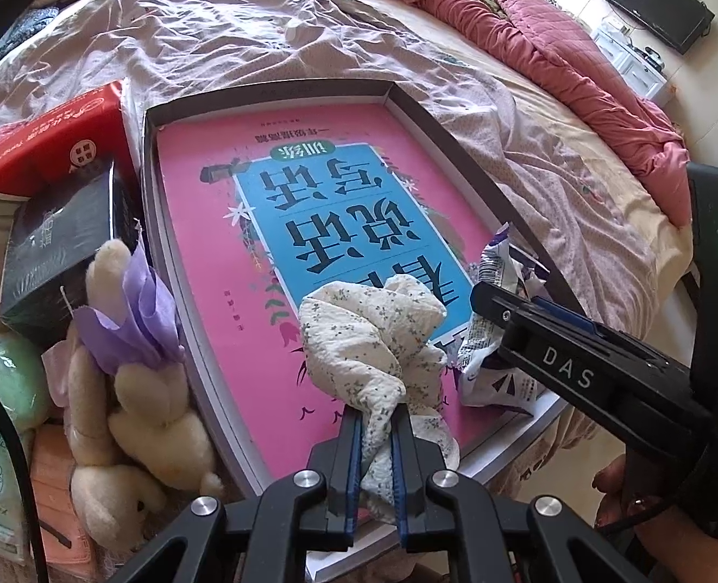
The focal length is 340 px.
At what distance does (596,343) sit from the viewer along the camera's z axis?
3.57 inches

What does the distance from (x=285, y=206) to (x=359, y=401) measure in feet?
0.458

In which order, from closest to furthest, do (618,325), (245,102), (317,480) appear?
(317,480) < (245,102) < (618,325)

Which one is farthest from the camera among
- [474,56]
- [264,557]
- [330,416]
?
[474,56]

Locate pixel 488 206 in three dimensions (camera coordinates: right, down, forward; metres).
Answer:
(0.097, -0.067, 0.236)

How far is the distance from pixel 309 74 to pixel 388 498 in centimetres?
36.5

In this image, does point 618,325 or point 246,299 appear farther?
point 618,325

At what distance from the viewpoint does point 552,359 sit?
9.4 centimetres

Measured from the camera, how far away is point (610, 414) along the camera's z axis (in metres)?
0.072

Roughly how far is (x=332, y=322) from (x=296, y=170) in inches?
5.40

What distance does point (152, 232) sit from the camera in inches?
5.44

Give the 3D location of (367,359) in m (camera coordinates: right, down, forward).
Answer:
(0.003, 0.024, 0.117)

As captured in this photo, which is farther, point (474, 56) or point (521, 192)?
point (474, 56)

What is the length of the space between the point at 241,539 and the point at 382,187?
22.2 cm

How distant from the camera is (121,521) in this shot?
2.97 inches

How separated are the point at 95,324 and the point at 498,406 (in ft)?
0.612

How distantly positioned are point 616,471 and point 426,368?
0.100 meters

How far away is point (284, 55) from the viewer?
29.2 cm

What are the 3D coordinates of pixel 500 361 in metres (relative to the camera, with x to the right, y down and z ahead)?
(0.071, 0.034, 0.155)

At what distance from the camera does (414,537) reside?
5.7cm

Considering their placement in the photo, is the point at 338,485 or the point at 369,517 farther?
the point at 369,517

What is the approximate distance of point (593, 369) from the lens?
80mm

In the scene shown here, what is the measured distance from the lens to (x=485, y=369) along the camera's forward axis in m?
0.154
